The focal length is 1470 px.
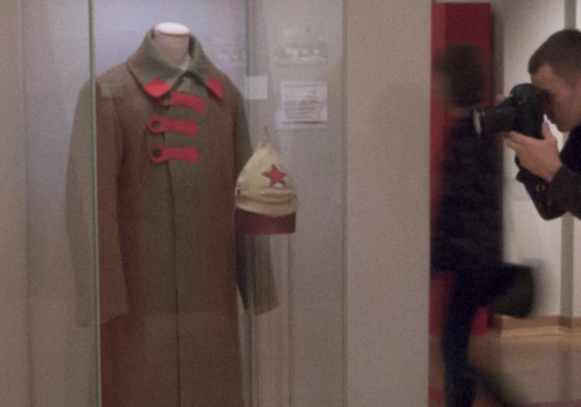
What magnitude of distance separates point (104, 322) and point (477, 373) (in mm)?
2428

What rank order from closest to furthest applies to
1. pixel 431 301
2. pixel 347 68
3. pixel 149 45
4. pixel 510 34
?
pixel 149 45 < pixel 347 68 < pixel 431 301 < pixel 510 34

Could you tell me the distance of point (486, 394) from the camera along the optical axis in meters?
5.71

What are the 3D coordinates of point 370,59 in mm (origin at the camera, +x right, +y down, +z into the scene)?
(243, -438, 4515)

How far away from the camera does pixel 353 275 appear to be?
453cm

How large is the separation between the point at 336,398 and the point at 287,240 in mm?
438

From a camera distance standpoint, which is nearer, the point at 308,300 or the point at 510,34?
the point at 308,300

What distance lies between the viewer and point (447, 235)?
5.48m

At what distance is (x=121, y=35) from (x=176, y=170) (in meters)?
0.37

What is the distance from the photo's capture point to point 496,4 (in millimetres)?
9188

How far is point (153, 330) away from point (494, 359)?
4671mm

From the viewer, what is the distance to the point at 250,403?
12.6ft

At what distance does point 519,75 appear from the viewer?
9.21 m

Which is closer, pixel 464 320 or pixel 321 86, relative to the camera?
pixel 321 86

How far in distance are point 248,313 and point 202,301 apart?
13cm

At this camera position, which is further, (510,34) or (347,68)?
(510,34)

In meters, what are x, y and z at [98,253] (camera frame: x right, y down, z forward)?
(-0.47, 0.12, 3.60)

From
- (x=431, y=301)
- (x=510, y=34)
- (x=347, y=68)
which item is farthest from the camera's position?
(x=510, y=34)

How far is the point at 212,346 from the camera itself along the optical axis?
3.77m

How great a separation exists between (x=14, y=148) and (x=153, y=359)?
0.82 m

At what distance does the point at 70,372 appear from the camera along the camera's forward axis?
3.85m

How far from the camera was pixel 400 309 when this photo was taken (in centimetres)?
460

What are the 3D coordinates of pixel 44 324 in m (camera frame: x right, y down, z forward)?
(-0.68, 0.33, 4.03)
